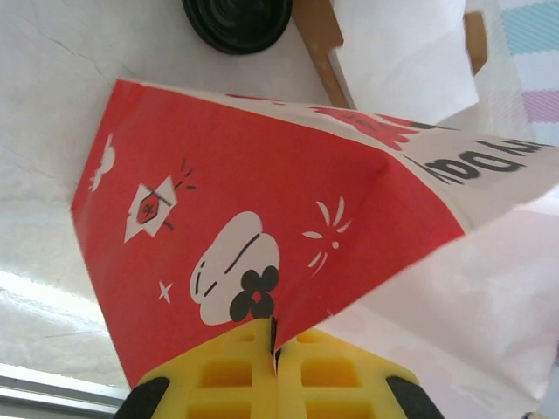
The distance from the camera to the surface at <83, 362> comes out to 306 mm.
The distance from the camera to the surface at <294, 388> comes out to 60 mm.
The distance from the camera to the surface at <414, 189> comes out to 82 mm.
The distance from the camera to the surface at <193, 206> comes out to 150 mm.
The distance from the camera to the surface at <31, 285> comes out to 267 mm.
The distance from the camera to the surface at <62, 39> comes out to 238 mm.
The surface at <96, 394> is at a depth of 321 mm.
Going straight from the surface at <294, 388> to the surface at <62, 39> covers 279 mm.
